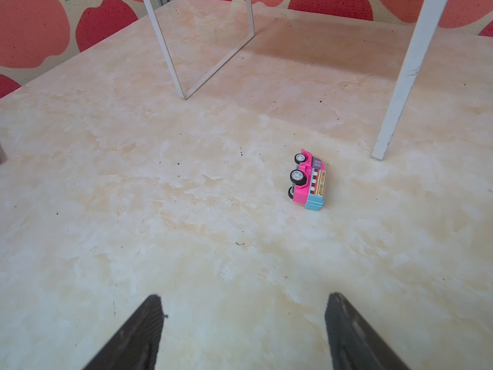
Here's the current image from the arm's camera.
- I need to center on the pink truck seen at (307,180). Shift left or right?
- Right.
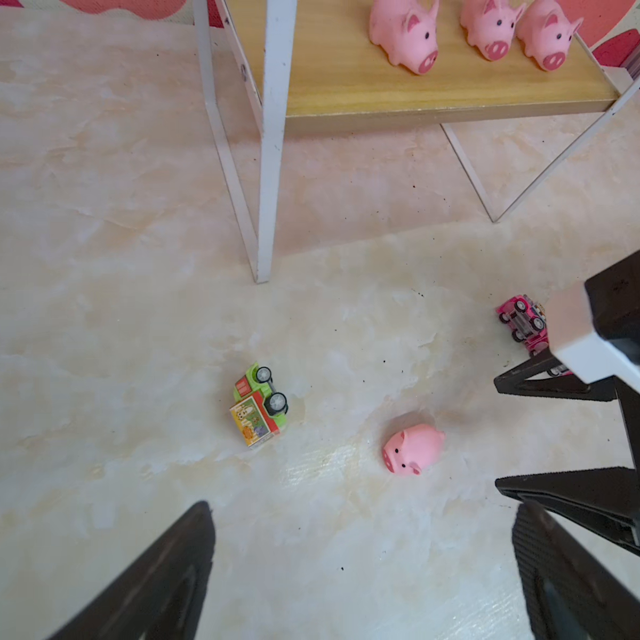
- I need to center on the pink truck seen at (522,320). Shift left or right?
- Right.
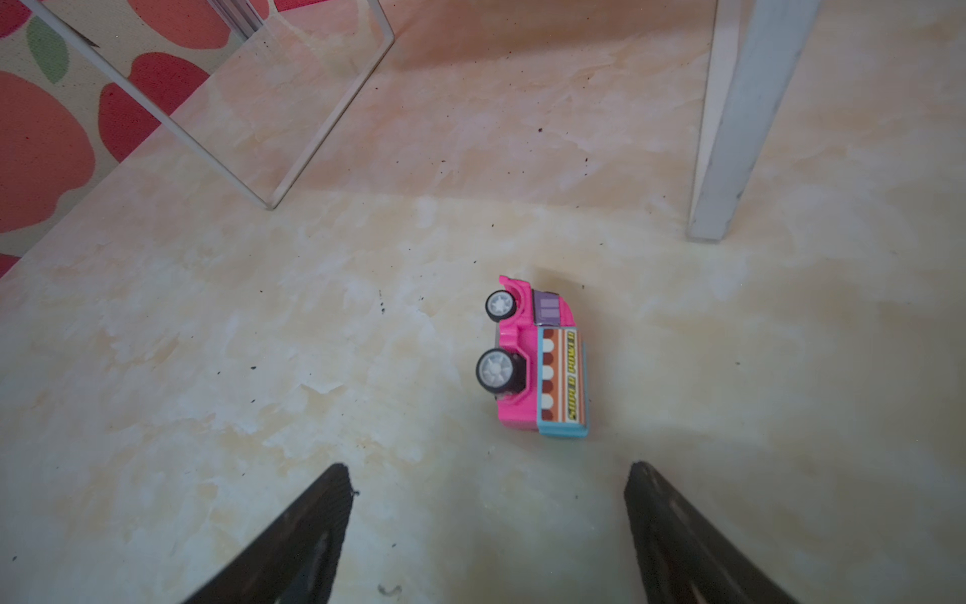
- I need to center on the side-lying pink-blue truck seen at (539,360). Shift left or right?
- Right.
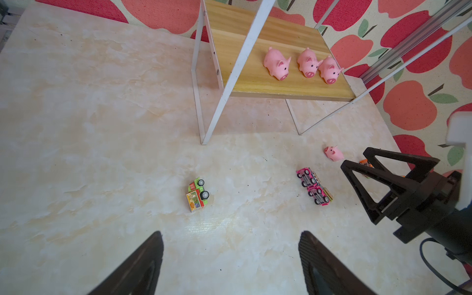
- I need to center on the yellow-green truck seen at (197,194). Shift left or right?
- Left.
